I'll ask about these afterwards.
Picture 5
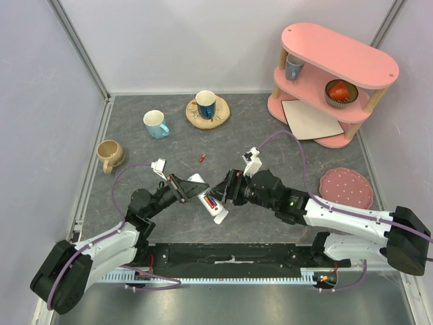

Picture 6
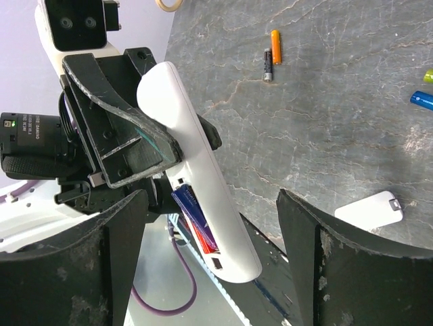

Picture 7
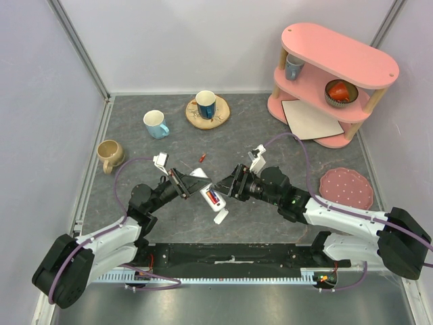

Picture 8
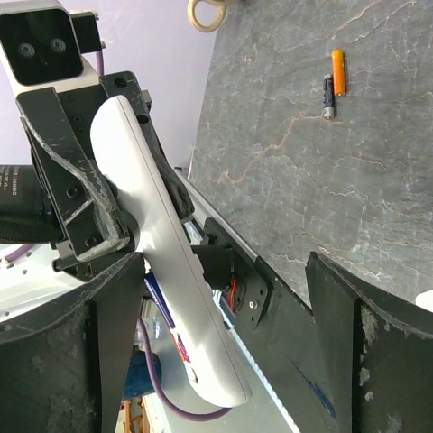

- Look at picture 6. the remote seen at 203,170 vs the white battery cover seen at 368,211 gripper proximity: the remote
